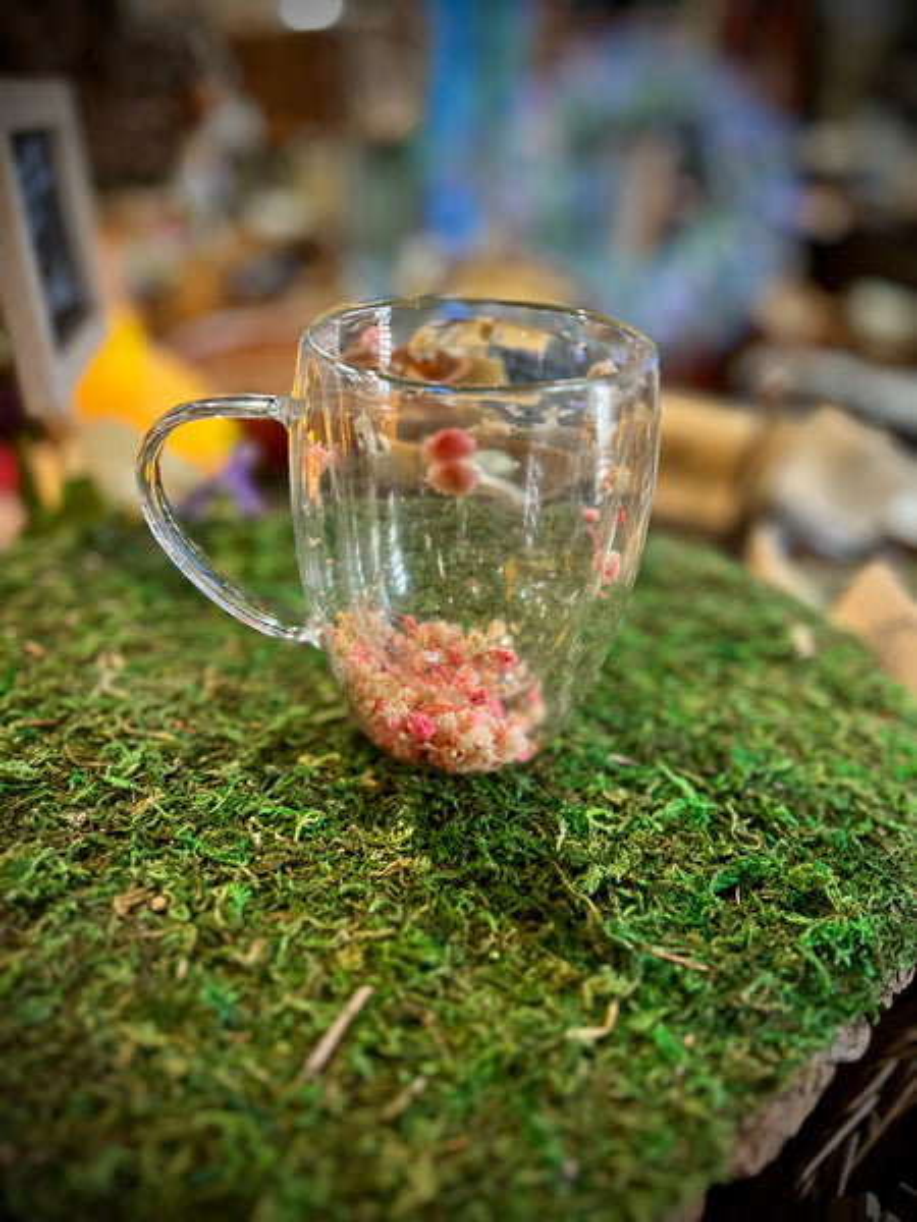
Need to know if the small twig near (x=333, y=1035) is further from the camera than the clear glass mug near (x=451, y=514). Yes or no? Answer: No
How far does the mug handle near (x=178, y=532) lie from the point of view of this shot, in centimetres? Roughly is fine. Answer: Roughly 30 centimetres
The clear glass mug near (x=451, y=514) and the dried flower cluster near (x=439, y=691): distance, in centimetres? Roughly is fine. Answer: Roughly 4 centimetres
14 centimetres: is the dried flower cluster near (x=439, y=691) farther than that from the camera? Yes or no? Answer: Yes
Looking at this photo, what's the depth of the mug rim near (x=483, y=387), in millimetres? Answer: Roughly 262 millimetres
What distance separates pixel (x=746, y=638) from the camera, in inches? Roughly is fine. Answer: Roughly 16 inches
